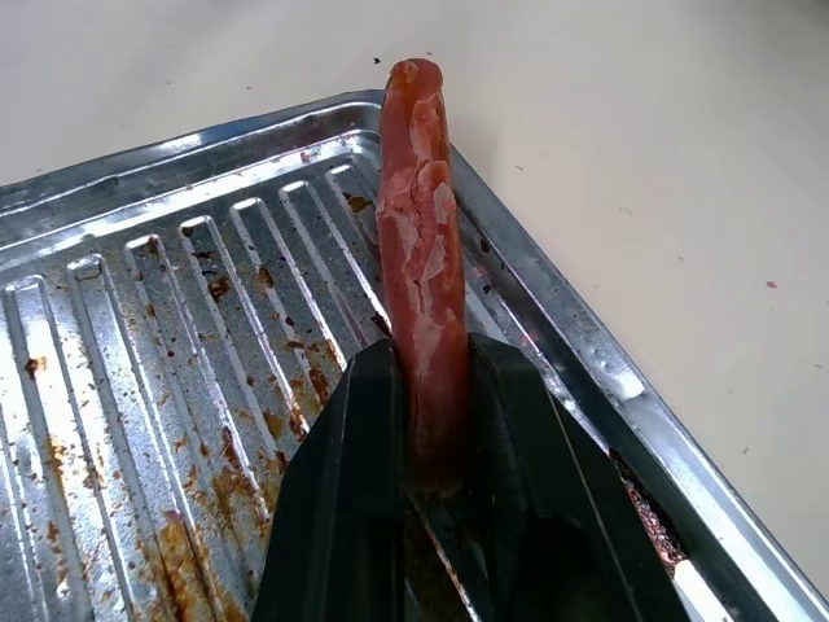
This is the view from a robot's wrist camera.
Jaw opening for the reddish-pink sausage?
0.015 m
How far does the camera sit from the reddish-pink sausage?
0.099 m
